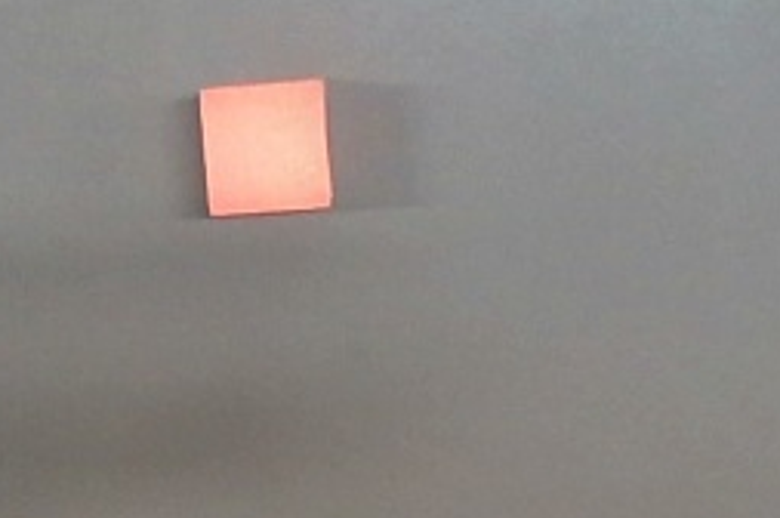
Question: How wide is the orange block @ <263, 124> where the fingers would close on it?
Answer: Around 6.1 centimetres

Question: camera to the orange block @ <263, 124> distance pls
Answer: Around 58.5 centimetres

